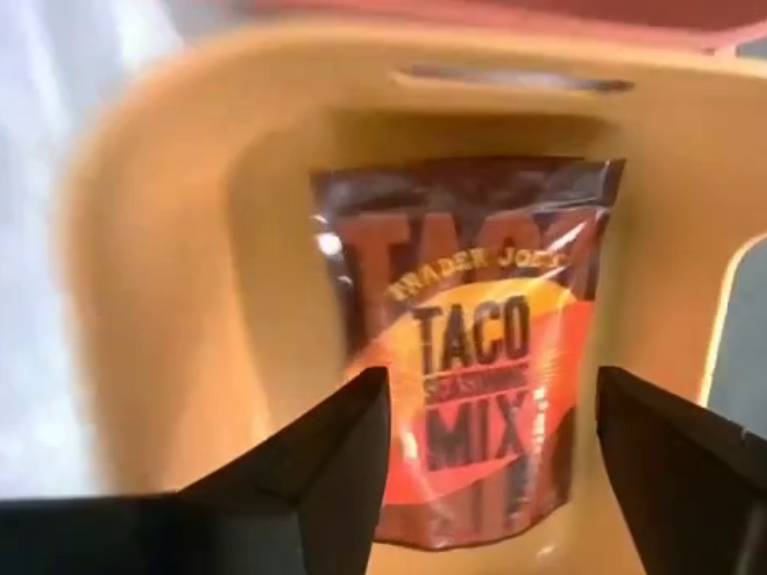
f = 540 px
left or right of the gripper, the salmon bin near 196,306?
Left.
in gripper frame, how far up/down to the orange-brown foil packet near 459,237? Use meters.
Up by 0.022 meters.
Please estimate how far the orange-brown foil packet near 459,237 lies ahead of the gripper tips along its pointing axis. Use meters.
About 0.038 meters.
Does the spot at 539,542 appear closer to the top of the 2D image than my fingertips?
No.
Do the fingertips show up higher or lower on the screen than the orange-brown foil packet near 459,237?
Lower.
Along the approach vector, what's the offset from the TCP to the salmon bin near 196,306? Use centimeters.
About 1.9 centimeters.
